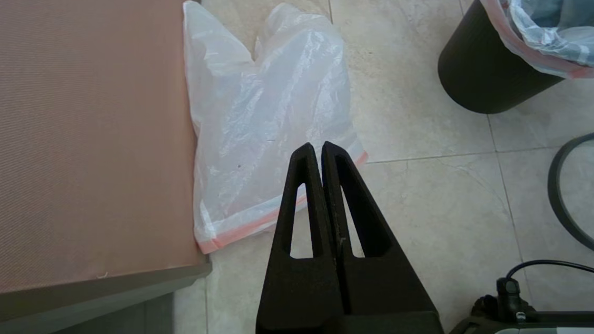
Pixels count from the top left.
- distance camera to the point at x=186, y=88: 60 cm
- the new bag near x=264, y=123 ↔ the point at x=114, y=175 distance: 29 cm
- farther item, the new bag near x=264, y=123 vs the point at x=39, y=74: the new bag near x=264, y=123
